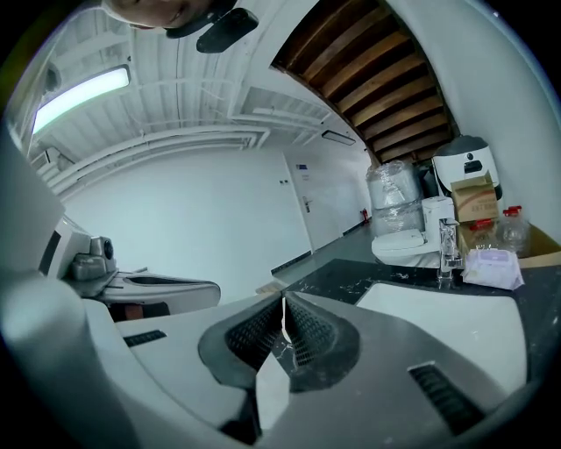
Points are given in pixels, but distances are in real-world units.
> How distant is pixel (248, 325) from pixel (333, 146)?
4.52 m
> Could you estimate how far pixel (280, 242) is from the camera?
2.39 m
> How far is pixel (390, 154) located from pixel (398, 223)?
1.52 m
> Is pixel (390, 154) or is pixel (398, 223) the farther one from the camera?
Pixel (390, 154)
